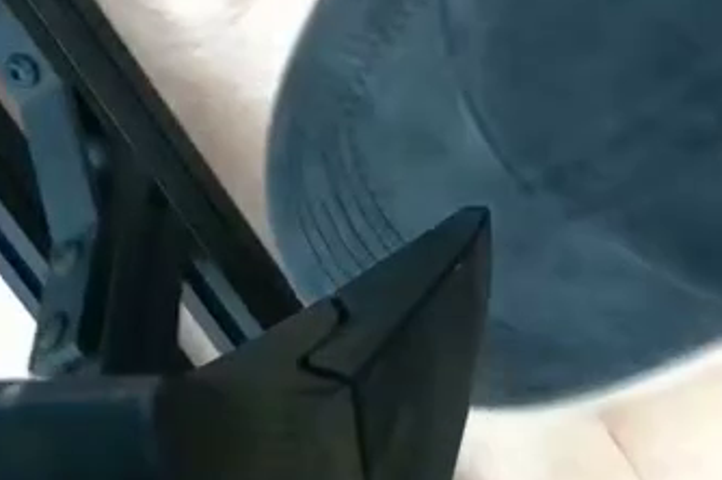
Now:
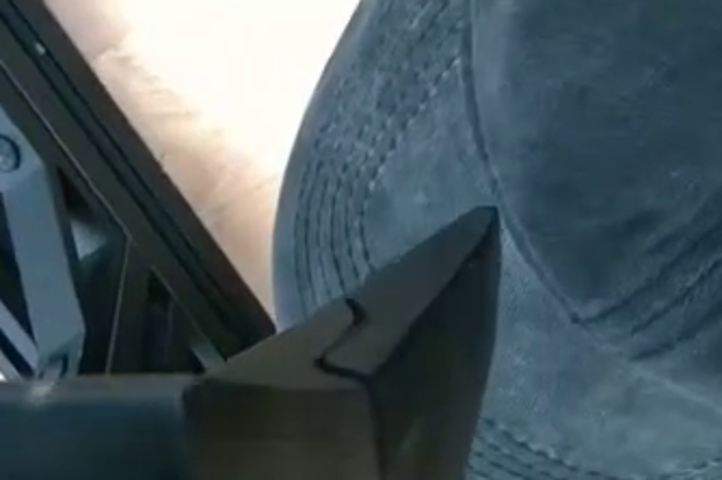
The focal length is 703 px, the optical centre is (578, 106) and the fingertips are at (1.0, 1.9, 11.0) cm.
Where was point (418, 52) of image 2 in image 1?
out of view
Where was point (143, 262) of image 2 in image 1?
[146, 173]
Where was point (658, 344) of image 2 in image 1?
[588, 208]
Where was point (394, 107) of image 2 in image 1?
[379, 25]
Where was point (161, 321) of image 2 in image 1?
[161, 221]
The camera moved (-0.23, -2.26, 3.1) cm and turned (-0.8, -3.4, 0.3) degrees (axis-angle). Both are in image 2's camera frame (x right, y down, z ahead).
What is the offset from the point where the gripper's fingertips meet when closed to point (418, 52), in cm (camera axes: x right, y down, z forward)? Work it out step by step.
Match in image 1: out of view, so can't triangulate
Estimated depth: about 11.3 cm
Right of the camera = (x - centre x) * depth / focal length = (418 - 578) * 11.3 / 703 = -2.6 cm
Down from the camera = (y - centre y) * depth / focal length = (52 - 106) * 11.3 / 703 = -0.9 cm
Offset = (right, down, depth) - fingertips = (-2.6, -0.9, 11.3) - (1.0, 1.9, 11.0) = (-3.6, -2.8, 0.3) cm
Is that point where the fingertips would close? no
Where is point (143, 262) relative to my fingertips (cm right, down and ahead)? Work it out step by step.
Match in image 1: (146, 173)
Lens distortion: small
Corrected for the turn = (146, 173) rotated by (0.8, 3.4, -0.3) degrees = (202, 163)
Parallax in y = 163 - 262 = -99 px
Pixels from centre = 163 - 106 = 57 px
Depth = (focal length * move down - pixels from centre * move ahead) / parallax = (703 * (-2.26) - 57 * 3.1) / (-99) = (-1588.78 - 176.7) / (-99) = -1765.48 / (-99) = 17.8 cm
Right of the camera = (x - centre x) * depth / focal length = (143 - 578) * 17.8 / 703 = -11.0 cm
Down from the camera = (y - centre y) * depth / focal length = (262 - 106) * 17.8 / 703 = 3.9 cm
Offset = (right, down, depth) - fingertips = (-11.0, 3.9, 17.8) - (1.0, 1.9, 11.0) = (-12.0, 2.0, 6.8) cm
Is that point where the fingertips would close? no
